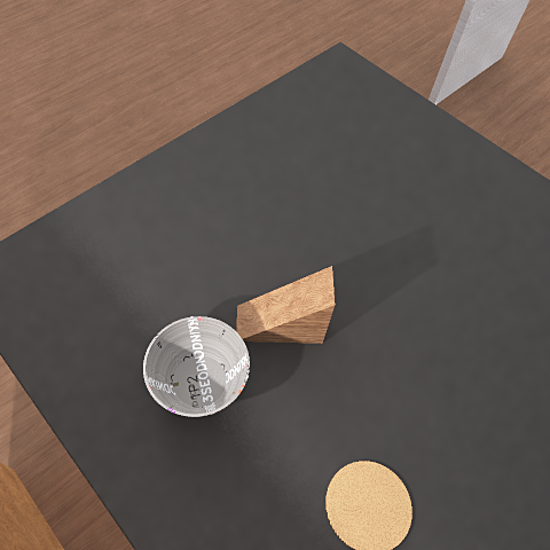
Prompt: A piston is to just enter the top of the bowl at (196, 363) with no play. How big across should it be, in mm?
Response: around 124 mm

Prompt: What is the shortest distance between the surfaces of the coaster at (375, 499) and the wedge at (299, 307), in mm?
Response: around 161 mm

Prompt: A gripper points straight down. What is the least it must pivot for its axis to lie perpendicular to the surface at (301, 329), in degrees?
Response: around 90°

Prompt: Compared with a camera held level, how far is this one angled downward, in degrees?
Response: around 59°

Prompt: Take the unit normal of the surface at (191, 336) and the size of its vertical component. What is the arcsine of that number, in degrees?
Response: around 26°

